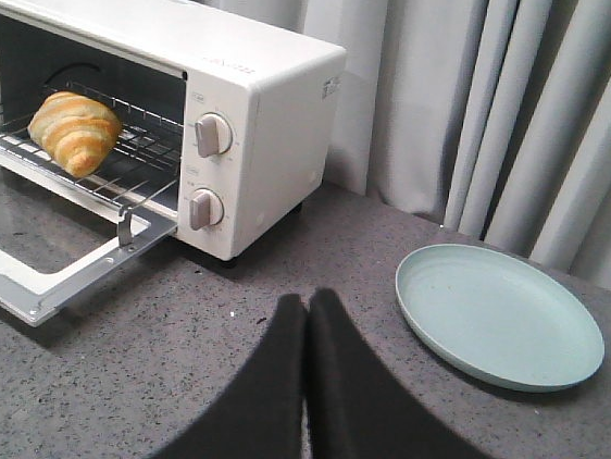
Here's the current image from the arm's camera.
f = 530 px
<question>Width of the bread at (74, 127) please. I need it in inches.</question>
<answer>3.3 inches</answer>
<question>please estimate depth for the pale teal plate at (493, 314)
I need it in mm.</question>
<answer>548 millimetres</answer>
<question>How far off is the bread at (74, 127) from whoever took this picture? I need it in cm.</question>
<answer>51.0 centimetres</answer>
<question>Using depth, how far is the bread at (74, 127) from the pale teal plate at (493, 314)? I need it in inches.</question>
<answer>17.9 inches</answer>
